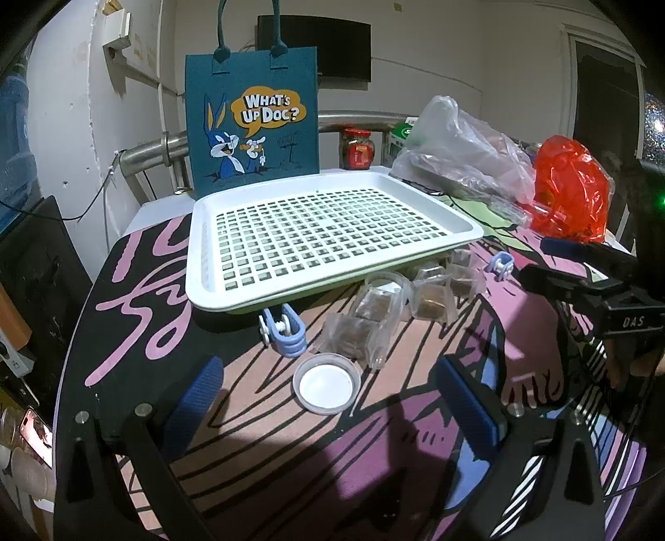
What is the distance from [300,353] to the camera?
173 mm

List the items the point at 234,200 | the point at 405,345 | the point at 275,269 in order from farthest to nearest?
the point at 234,200 → the point at 275,269 → the point at 405,345

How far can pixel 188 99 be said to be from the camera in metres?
0.310

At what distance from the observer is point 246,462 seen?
0.366ft

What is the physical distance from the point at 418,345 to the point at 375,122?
625 mm

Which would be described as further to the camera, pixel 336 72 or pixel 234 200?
pixel 336 72

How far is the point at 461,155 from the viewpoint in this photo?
1.372 feet

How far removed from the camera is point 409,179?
1.600ft

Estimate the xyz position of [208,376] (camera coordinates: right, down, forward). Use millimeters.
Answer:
(-51, 40, 93)

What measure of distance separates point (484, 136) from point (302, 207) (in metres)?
0.409

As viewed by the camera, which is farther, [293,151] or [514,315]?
[293,151]

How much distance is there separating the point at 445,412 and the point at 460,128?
1.538 ft

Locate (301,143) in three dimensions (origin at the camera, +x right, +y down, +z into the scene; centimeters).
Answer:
(-5.5, -27.5, 45.5)

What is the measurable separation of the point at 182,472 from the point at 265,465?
5.3cm

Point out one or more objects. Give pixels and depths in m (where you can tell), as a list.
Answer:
- clear plastic bag (465, 150)
- red-lidded jar (357, 148): 0.539 m
- round white lid (326, 383): 0.154 m
- red plastic bag (572, 192)
- white perforated tray (332, 195): 0.388 m
- blue felt tote bag (253, 121): 0.400 m

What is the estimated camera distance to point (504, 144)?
0.374m

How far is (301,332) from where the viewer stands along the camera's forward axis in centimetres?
16.7

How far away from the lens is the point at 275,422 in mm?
134
